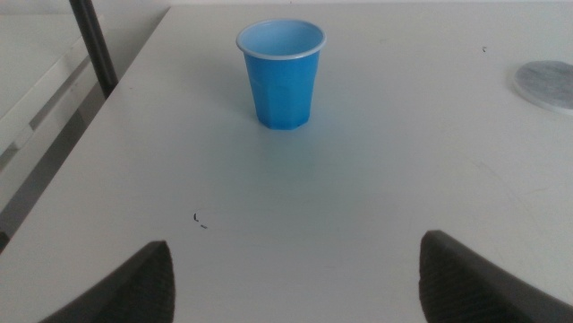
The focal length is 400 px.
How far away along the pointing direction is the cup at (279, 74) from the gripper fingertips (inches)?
9.0in along the approach axis.
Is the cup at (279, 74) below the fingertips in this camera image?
No.
